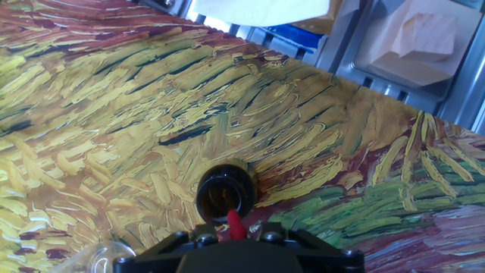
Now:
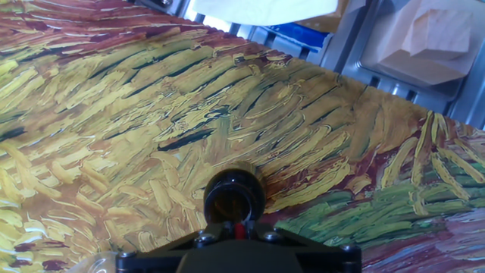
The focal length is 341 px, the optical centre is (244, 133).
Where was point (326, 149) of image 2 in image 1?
[320, 146]
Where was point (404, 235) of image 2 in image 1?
[393, 230]
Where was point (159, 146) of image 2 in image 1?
[160, 141]
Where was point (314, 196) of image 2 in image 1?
[307, 191]
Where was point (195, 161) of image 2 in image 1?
[193, 155]
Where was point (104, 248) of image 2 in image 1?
[106, 238]
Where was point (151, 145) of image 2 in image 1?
[153, 139]
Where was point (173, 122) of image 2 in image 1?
[173, 118]
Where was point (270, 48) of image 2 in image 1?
[267, 48]
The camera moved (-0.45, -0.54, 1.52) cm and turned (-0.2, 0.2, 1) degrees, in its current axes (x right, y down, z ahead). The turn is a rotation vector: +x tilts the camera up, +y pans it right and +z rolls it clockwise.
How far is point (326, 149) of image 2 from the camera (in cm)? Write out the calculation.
Same point in image 1: (320, 146)
Lens distortion: small
Corrected for the turn = (320, 146) rotated by (0.2, -0.2, -1) degrees = (319, 143)
Shift in x = 319 - 326 = -7 px, too small to triangulate
Depth by eye ≈ 36.1 cm
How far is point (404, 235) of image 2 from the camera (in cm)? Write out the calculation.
Same point in image 1: (393, 230)
Lens distortion: small
Corrected for the turn = (393, 230) rotated by (0.2, -0.2, -1) degrees = (393, 226)
Shift in x = 393 - 404 = -11 px
Pixels from centre = 393 - 244 = 149 px
Depth = (focal length · move right - pixels from centre · move ahead) / shift = (341 · (-0.45) - 149 · 1.52) / (-11) = (-153.45 - 226.48) / (-11) = -379.93 / (-11) = 34.5 cm
